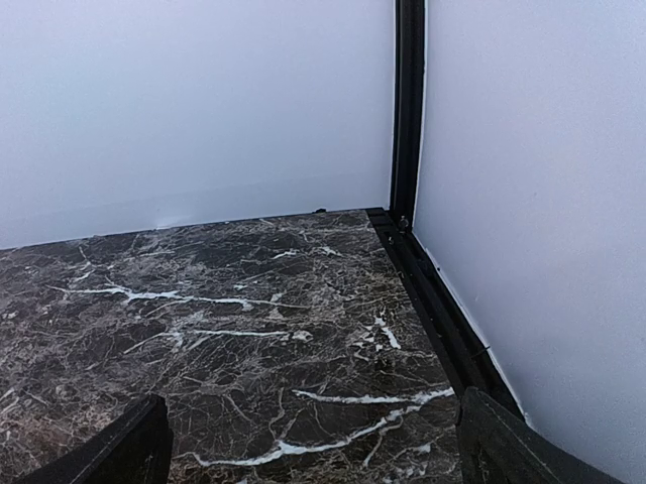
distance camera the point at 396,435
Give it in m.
0.199
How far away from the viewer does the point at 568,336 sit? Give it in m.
0.191
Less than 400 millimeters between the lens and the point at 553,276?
Yes.
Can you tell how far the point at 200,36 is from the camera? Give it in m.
0.360
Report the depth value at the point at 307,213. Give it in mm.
503
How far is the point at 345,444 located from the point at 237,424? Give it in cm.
7.4
